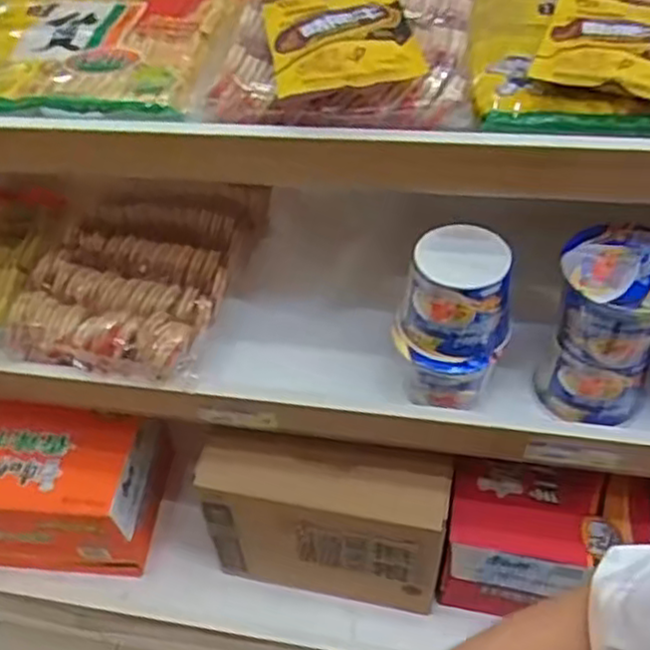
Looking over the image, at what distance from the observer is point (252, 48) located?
0.879 meters

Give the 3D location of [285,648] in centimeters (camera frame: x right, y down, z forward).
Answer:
(-6.1, 49.4, 107.9)

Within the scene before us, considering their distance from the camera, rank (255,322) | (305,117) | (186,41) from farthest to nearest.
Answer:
1. (255,322)
2. (186,41)
3. (305,117)

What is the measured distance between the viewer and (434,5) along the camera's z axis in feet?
2.874

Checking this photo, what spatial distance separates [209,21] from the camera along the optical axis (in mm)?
966

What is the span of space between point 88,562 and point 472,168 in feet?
2.896

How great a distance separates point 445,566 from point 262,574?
0.302 meters

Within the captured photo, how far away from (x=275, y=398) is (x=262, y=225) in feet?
0.973

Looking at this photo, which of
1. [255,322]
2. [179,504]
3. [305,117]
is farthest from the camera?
[179,504]

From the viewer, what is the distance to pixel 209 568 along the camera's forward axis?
119.9 centimetres

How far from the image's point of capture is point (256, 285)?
1.154m

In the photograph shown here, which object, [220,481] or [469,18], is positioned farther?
[220,481]

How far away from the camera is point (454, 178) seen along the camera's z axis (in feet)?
2.455

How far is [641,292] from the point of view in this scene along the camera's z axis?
0.755 metres

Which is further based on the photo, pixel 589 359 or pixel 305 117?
pixel 589 359

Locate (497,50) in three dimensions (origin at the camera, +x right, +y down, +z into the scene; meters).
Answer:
(0.192, -0.307, 0.827)

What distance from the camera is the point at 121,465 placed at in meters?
1.092

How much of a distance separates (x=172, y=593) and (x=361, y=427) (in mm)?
504

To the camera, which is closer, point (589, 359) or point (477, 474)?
point (589, 359)

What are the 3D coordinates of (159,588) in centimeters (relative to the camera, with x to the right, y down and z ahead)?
(-27.4, 43.7, 116.1)

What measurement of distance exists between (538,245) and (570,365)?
0.721 ft

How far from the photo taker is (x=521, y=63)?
819mm

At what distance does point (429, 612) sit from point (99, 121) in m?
0.874
